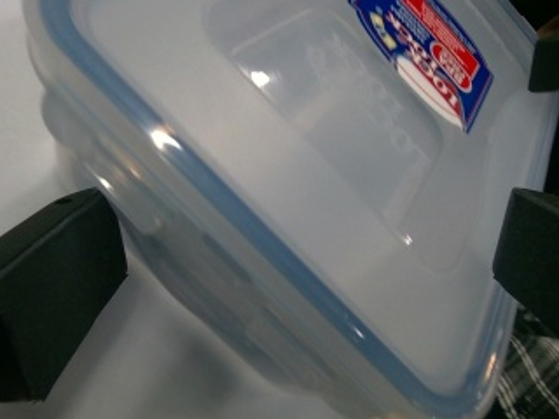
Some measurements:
> Along the optical axis, what's the offset from pixel (109, 164) to pixel (7, 96)?
[A] 15 millimeters [B] 26 millimeters [C] 9 millimeters [D] 43 millimeters
[D]
> Please compare pixel (96, 261) and pixel (231, 362) and say which is nearer to the camera.
[A] pixel (96, 261) [B] pixel (231, 362)
[A]
> Can you tell me which is farther away, pixel (117, 117) or pixel (41, 142)?
[A] pixel (117, 117) [B] pixel (41, 142)
[B]
> Pixel (37, 374) is how far from the camera?
[A] 62 millimeters [B] 32 millimeters
[A]
> Please give distance of pixel (7, 96) from pixel (96, 261).
[A] 79 millimeters [B] 153 millimeters [C] 298 millimeters
[A]
